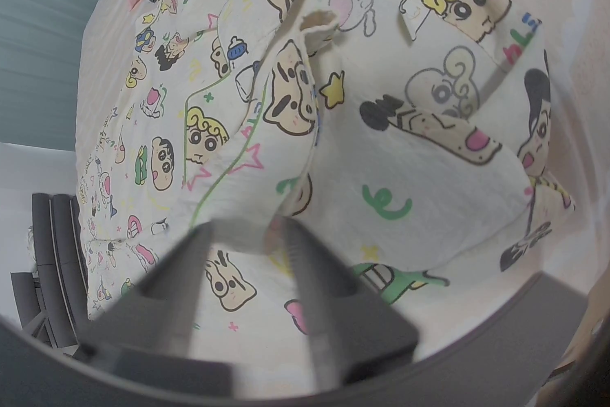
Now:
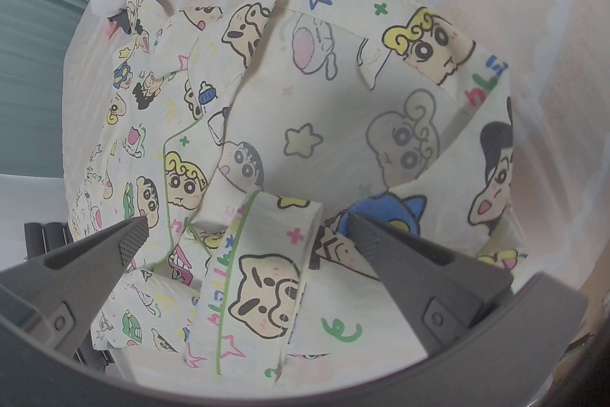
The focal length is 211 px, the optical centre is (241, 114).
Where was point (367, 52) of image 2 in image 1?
[407, 10]
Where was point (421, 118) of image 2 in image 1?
[461, 76]
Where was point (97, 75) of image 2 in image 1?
[117, 44]
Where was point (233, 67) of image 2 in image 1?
[268, 20]
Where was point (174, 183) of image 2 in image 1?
[194, 139]
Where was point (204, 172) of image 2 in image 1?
[228, 129]
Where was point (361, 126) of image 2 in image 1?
[400, 81]
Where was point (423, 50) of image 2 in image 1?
[462, 9]
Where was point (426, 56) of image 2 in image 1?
[465, 15]
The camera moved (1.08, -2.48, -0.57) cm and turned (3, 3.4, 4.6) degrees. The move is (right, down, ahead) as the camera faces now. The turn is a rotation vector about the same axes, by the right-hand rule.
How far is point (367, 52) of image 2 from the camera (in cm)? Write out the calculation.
Match in image 1: (407, 10)
Lens distortion: too large to triangulate
Estimated depth ~ 10.4 cm
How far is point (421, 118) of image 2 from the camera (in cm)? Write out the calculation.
Match in image 1: (461, 76)
Lens distortion: too large to triangulate
Estimated depth ~ 8.4 cm
